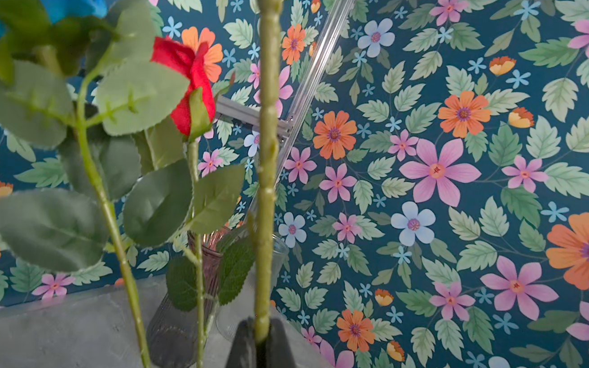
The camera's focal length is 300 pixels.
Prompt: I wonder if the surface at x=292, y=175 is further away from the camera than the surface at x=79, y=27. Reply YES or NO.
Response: YES

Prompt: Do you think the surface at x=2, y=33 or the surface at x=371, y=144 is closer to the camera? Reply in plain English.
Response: The surface at x=2, y=33, I think.

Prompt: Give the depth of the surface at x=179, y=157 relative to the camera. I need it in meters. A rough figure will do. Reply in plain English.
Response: I'd say 0.15 metres.

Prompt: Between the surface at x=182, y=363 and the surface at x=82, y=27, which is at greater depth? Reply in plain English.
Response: It would be the surface at x=182, y=363.

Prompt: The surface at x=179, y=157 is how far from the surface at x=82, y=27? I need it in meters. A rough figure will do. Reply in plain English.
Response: Around 0.07 metres, point to point.

